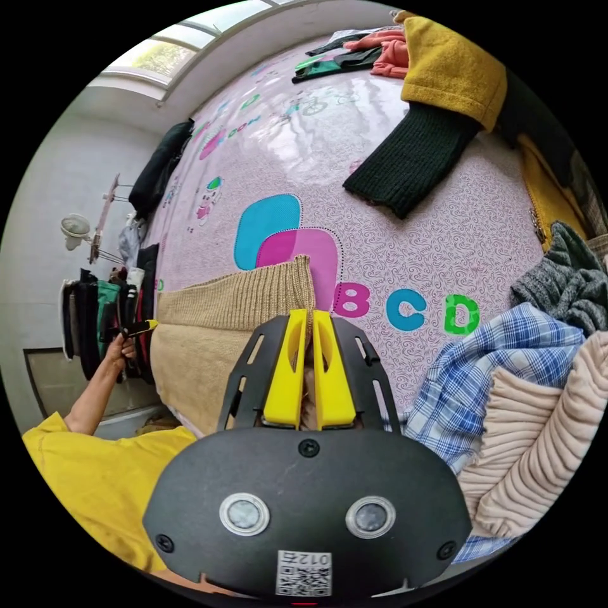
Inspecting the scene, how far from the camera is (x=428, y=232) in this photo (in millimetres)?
190

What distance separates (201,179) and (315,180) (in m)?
0.54

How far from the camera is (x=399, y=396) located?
20.7cm

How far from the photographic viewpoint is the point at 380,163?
0.20 m

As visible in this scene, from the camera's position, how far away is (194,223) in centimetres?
47.6

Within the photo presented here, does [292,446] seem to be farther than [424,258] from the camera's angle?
No

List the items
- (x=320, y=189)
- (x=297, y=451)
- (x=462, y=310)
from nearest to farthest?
(x=297, y=451) < (x=462, y=310) < (x=320, y=189)

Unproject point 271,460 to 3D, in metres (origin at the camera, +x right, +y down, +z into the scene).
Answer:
(-0.010, 0.044, 0.041)

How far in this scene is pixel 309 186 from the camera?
27.7cm

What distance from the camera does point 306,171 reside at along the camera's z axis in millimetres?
282

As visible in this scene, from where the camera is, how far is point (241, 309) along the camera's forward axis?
303mm

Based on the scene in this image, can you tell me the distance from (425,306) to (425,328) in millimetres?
27

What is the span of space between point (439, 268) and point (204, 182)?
0.74 metres

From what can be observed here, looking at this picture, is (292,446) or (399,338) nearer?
(292,446)

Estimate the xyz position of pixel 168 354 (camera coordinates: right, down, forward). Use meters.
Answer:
(-0.395, 0.126, 0.414)

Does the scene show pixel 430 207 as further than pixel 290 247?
No

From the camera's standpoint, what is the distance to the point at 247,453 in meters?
0.04

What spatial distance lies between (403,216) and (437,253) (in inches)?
2.64

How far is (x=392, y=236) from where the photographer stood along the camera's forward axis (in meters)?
0.21

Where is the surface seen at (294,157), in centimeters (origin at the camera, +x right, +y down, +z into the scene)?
(-2.1, -32.7, 29.5)

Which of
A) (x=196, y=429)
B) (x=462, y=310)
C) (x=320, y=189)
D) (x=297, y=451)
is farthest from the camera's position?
(x=196, y=429)

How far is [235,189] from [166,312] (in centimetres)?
41.5

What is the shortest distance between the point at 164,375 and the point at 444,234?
2.513 feet
